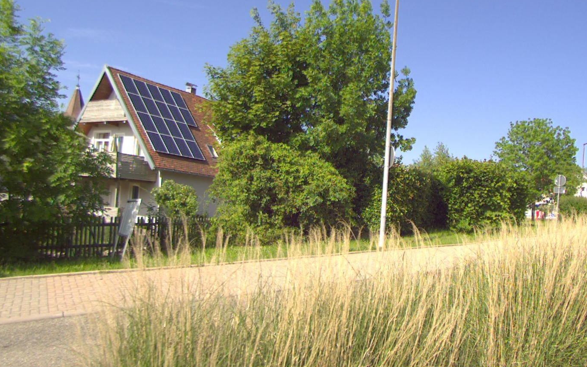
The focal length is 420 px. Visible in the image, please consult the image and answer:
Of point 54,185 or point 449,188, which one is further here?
point 449,188

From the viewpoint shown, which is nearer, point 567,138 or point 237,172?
point 237,172

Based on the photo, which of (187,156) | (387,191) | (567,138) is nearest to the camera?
(387,191)

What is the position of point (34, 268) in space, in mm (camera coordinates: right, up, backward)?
(-4382, -1395, -7480)

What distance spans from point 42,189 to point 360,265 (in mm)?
6463

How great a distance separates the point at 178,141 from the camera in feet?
93.4

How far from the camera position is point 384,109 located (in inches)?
565

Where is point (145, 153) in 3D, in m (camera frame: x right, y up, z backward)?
(-8.65, 1.71, -25.68)

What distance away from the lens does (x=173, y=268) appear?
7.96 m

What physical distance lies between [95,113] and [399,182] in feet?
74.6

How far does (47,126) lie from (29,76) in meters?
1.20

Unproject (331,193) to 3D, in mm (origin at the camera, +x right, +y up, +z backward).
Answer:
(1095, -289, -12058)

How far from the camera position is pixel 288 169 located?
12.4m

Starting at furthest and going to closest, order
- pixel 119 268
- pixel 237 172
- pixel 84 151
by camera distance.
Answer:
pixel 237 172 > pixel 84 151 > pixel 119 268

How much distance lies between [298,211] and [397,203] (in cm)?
394

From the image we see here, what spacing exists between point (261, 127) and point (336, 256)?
732 centimetres

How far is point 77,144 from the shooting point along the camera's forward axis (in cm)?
840

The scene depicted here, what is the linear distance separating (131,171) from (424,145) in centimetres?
1927

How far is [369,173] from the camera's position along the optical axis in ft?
46.2

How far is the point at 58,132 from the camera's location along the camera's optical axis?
8.03 m

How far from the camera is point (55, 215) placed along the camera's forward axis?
9.69 m

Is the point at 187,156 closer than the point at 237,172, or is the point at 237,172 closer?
the point at 237,172

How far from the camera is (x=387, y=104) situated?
11888 mm
